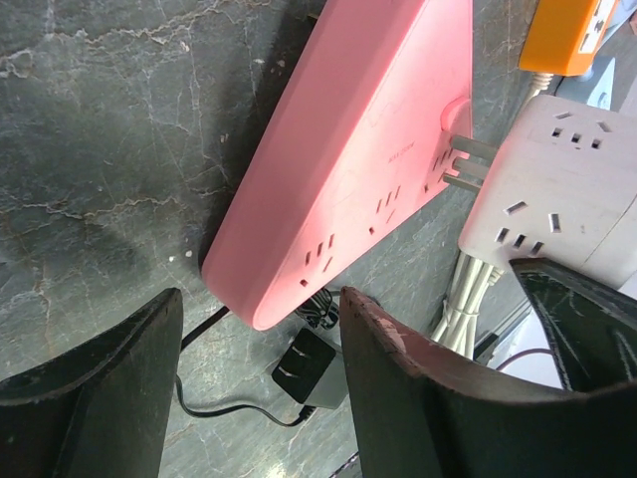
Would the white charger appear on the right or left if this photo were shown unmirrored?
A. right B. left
A. right

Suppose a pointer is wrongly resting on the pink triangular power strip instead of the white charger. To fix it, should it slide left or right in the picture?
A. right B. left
A. right

